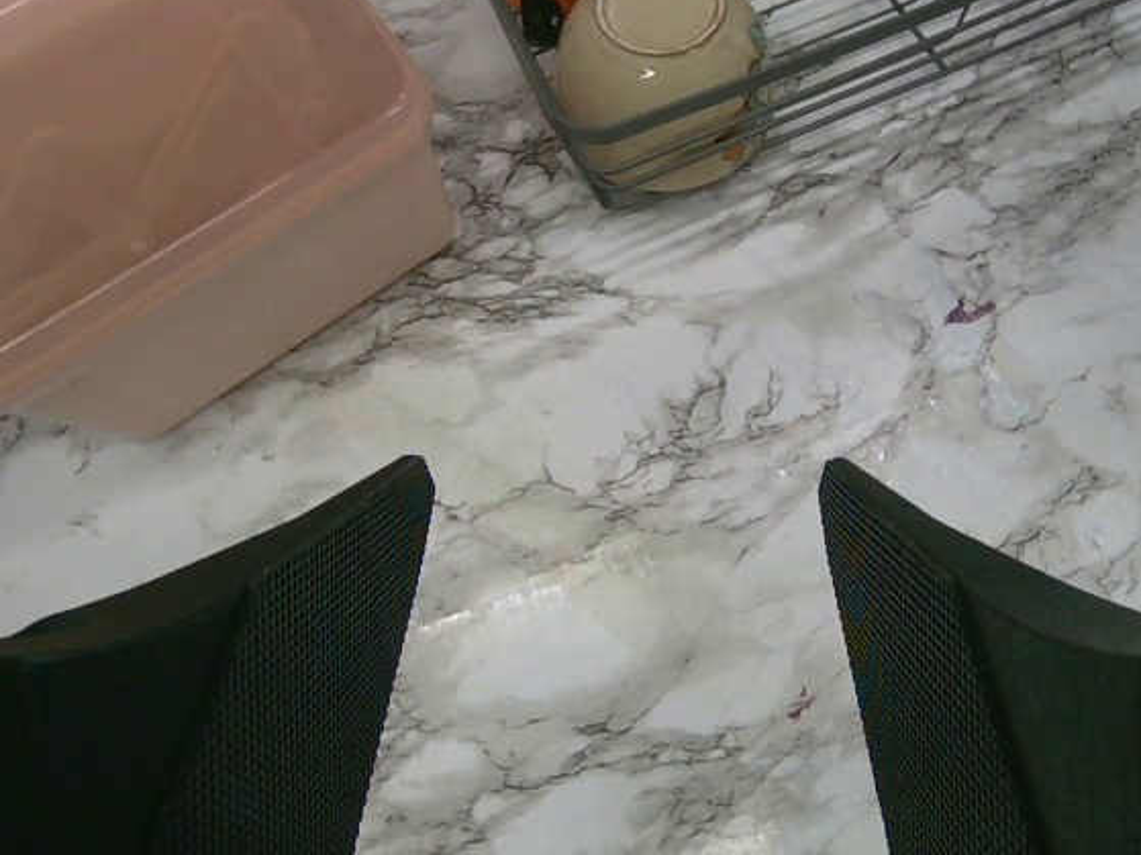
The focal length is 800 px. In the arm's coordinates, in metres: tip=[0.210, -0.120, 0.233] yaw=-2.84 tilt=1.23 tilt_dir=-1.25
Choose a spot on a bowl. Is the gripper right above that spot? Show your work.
Bowl: at (664, 29)
Where the gripper would land: (666, 588)
Offset right in the picture ≈ 0.004 m
Offset up in the picture ≈ 0.229 m
Picture right, in the arm's axes = (cos(yaw), sin(yaw)) = (cos(-2.84), sin(-2.84)) = (-0.955, -0.297)
Picture up, in the arm's axes = (-sin(yaw), cos(yaw)) = (0.297, -0.955)
Move = offset right × picture right + offset up × picture up = 0.004 × (-0.955, -0.297) + 0.229 × (0.297, -0.955) = (0.064, -0.220) m
Target = tip + move = (0.210, -0.120) + (0.064, -0.220) = (0.274, -0.340) m
Length of the move = √(0.064² + (-0.220)²) = 0.229 m
Lined up (within 0.02 m)? 0.229 ≥ 0.02, so no
